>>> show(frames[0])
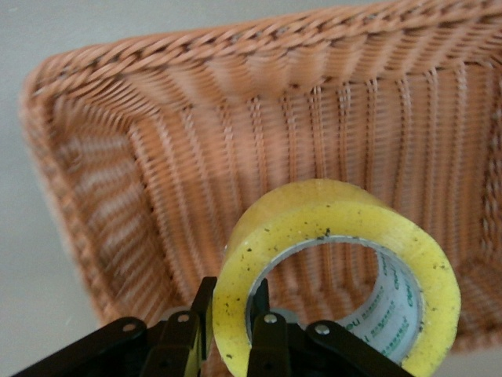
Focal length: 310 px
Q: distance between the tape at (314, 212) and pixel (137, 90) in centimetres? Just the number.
12.8
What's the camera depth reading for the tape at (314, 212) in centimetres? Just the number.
12.6
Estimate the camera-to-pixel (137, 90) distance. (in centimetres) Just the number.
17.9
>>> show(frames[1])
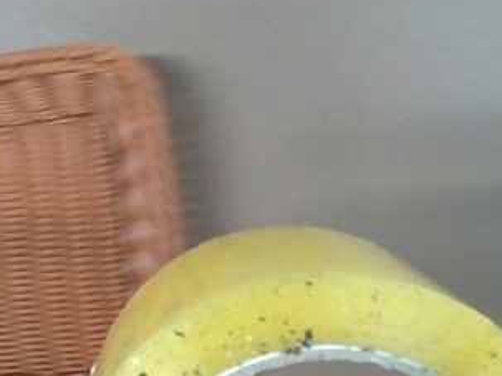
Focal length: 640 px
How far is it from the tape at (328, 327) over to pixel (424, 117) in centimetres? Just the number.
30.3
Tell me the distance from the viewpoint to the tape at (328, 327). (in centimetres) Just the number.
12.9
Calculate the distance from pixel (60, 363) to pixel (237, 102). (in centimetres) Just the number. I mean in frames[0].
17.5
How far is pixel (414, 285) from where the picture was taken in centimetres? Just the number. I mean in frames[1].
13.0
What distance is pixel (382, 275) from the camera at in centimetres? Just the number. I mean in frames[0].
18.2
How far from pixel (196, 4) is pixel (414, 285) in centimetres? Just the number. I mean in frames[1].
30.2
